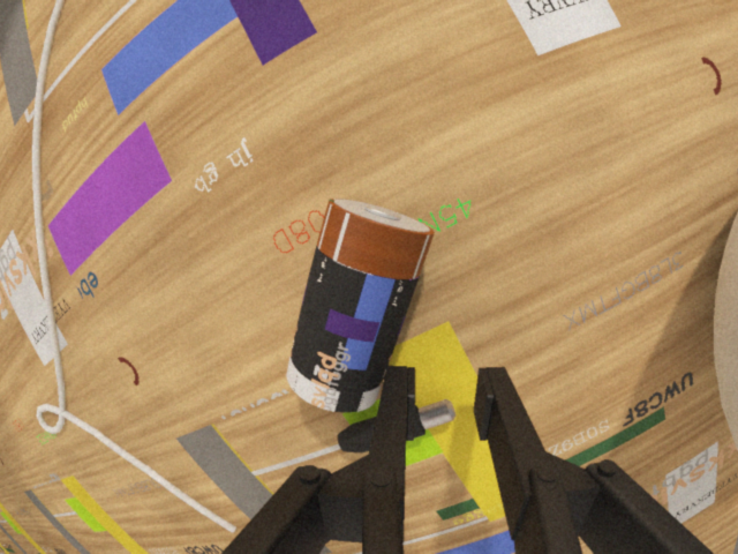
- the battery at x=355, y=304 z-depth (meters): 0.106
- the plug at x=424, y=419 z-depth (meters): 0.141
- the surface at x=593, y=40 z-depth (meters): 0.104
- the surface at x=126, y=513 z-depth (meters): 0.209
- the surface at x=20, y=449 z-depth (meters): 0.216
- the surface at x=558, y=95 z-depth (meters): 0.112
